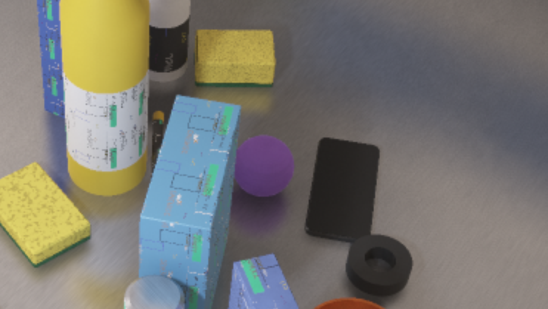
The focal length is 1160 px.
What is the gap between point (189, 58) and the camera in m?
1.418

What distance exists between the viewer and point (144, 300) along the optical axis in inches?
39.51

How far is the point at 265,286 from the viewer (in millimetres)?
972

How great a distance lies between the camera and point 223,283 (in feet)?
3.909

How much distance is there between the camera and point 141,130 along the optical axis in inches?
47.81

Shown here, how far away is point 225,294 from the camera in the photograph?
3.877 ft

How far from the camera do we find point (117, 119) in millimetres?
1173

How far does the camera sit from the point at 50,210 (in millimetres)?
1201

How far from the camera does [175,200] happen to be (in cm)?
99.9

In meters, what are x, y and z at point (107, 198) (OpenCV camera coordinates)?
(-0.182, 0.048, 1.253)
